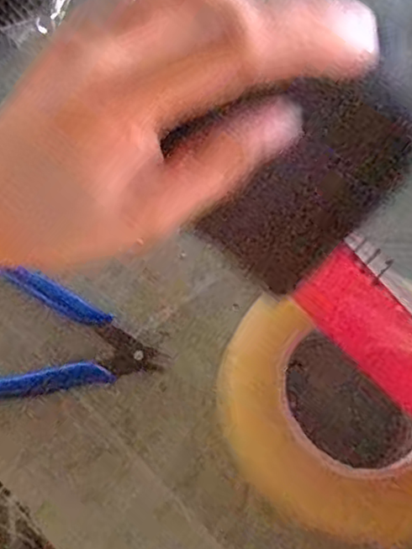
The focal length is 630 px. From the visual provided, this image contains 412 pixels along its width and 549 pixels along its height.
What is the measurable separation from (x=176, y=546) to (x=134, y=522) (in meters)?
0.025

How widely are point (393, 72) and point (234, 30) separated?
39.0cm

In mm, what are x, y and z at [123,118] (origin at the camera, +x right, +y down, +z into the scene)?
(-24, -44, 173)

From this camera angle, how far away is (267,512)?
13.90 inches

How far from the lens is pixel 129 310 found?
1.258 ft

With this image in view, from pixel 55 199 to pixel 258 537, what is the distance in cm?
24.0

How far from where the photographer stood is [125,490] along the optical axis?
355 millimetres

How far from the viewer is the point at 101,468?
356 millimetres

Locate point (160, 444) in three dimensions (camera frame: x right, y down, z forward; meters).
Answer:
(-0.028, 0.094, 0.362)

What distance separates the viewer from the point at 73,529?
1.141 feet

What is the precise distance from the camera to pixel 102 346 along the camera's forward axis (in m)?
0.373

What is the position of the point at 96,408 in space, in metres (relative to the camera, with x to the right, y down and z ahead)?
(-0.064, 0.075, 0.361)

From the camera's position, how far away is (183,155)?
7.76 inches

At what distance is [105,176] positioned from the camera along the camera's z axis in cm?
17.8

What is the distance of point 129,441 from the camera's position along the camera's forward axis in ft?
1.184
